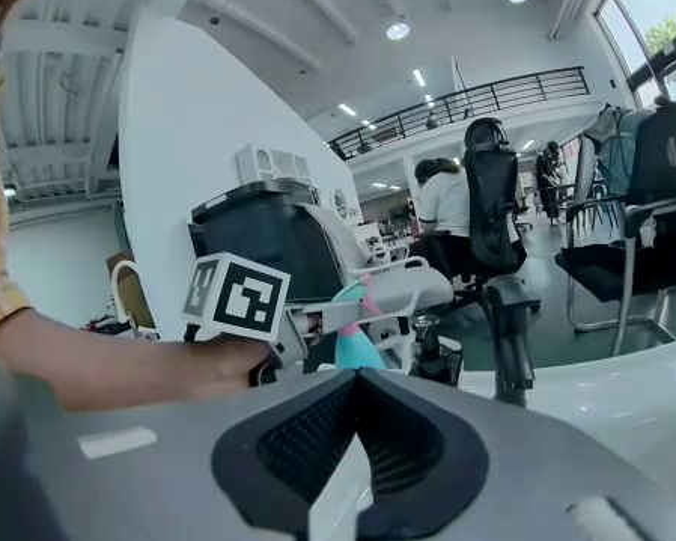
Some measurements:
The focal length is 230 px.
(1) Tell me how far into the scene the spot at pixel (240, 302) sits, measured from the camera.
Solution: 0.181 m
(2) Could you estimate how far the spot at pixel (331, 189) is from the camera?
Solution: 3.608 m
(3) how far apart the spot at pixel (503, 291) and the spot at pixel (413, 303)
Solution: 0.663 m
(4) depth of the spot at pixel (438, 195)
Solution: 1.098 m
